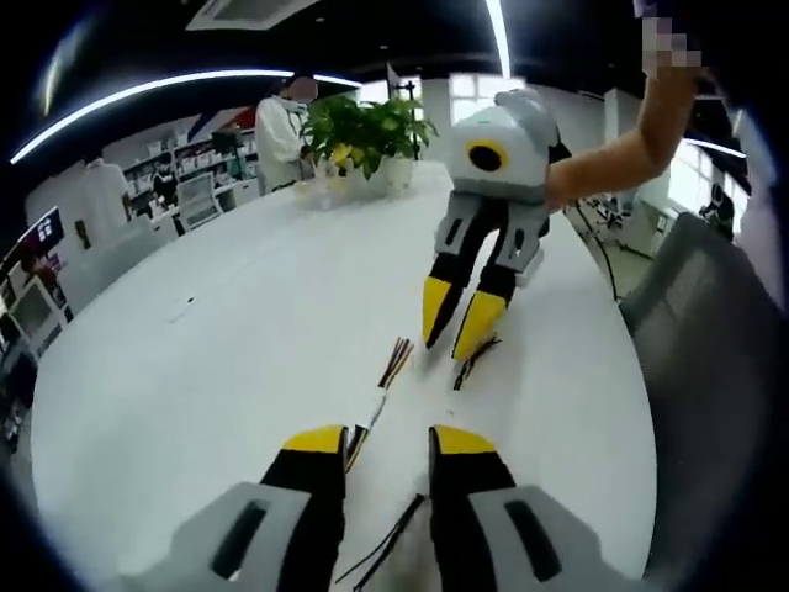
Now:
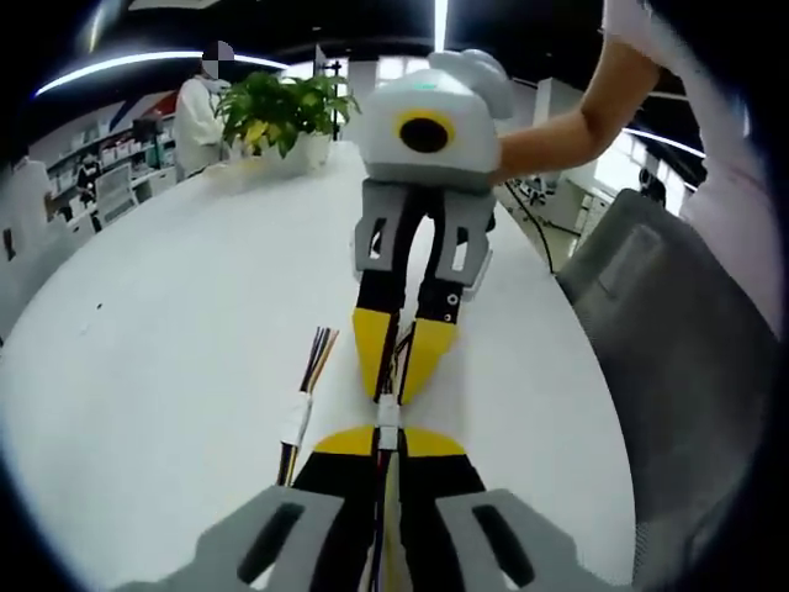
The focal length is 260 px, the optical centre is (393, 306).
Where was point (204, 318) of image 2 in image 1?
[295, 319]
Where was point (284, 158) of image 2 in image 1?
[368, 180]
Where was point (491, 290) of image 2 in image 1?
[556, 313]
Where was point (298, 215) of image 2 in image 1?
[384, 234]
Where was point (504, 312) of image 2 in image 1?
[566, 334]
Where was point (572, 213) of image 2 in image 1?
[647, 236]
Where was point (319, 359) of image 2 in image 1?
[398, 363]
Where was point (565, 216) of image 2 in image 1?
[640, 239]
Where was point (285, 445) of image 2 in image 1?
[358, 428]
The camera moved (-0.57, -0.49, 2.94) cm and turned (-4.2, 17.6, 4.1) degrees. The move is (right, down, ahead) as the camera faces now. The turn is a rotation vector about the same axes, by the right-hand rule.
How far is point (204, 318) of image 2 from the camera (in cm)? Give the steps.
In image 1: (295, 319)
Lens distortion: too large to triangulate
Depth ≈ 19.2 cm
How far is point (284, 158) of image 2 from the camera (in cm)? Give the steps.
In image 1: (368, 180)
Lens distortion: too large to triangulate
Depth ≈ 53.0 cm
